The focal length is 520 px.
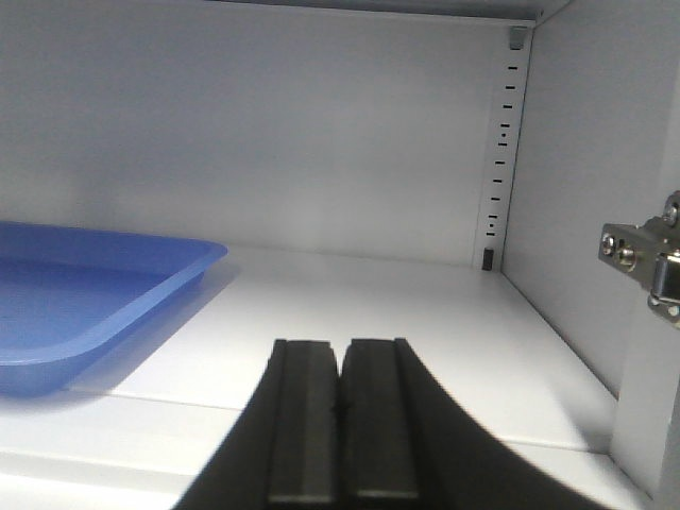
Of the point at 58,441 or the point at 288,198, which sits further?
the point at 288,198

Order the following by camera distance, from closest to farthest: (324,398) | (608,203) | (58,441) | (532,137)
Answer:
(324,398)
(58,441)
(608,203)
(532,137)

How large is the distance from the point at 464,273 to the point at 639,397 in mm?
331

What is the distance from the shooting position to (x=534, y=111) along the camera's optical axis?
20.86 inches

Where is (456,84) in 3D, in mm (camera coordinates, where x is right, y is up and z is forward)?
(129, 170, 575)

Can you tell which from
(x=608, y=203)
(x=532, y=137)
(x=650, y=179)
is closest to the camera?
(x=650, y=179)

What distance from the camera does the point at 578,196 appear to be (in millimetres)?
400

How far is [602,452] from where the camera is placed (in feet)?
0.866

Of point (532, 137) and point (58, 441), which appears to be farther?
point (532, 137)

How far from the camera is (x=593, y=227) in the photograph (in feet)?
1.209

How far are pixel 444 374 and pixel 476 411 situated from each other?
0.136ft

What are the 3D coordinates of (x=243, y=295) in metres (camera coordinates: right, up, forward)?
(-0.079, -0.047, 0.439)

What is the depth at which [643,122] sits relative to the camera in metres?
0.312

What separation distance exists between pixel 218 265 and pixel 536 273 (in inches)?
11.97

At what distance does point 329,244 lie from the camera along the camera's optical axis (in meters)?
0.620

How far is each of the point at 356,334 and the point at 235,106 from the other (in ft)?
1.107

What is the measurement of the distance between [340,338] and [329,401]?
0.903 ft

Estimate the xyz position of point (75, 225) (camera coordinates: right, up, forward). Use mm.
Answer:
(-315, 17, 636)

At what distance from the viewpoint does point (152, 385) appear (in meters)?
0.280

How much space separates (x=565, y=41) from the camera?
0.459 metres

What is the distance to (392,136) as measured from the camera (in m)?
0.590

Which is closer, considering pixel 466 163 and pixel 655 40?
pixel 655 40

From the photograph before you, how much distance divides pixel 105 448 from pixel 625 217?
310mm
